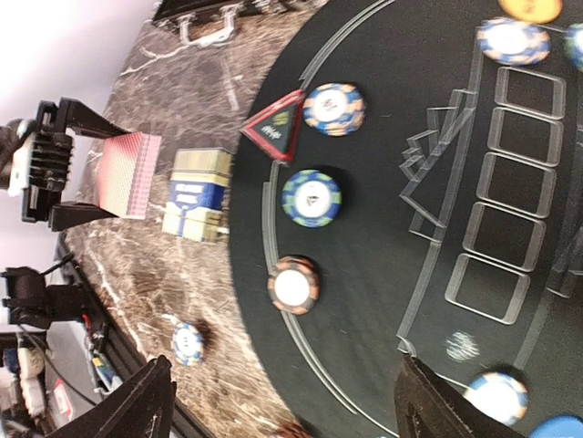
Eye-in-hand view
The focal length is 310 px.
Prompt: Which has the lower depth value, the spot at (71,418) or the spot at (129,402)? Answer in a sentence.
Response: The nearer one is the spot at (129,402).

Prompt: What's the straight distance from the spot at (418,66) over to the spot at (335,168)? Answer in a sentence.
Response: That's roughly 4.2 inches.

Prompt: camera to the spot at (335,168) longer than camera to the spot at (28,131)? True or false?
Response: True

